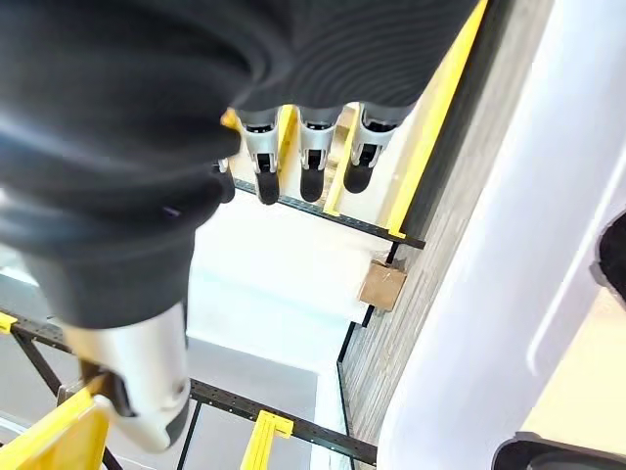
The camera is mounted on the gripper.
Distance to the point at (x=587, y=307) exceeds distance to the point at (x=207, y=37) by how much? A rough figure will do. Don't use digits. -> one hundred thirty-three millimetres
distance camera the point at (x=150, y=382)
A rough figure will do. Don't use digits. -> seventy-three millimetres
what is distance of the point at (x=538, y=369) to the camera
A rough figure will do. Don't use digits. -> two hundred two millimetres
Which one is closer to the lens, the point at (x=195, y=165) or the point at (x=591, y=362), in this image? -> the point at (x=195, y=165)
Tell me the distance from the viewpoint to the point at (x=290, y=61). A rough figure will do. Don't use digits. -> sixty-three millimetres
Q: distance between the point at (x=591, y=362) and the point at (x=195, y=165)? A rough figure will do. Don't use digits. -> two hundred seventeen millimetres
